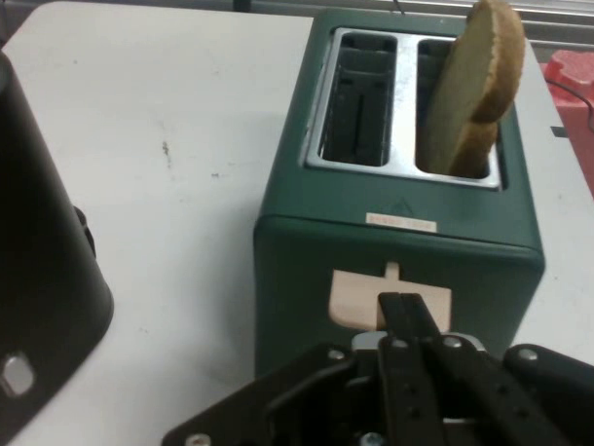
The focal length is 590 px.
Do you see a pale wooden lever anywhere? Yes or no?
Yes.
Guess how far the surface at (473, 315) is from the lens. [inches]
10.3 in.
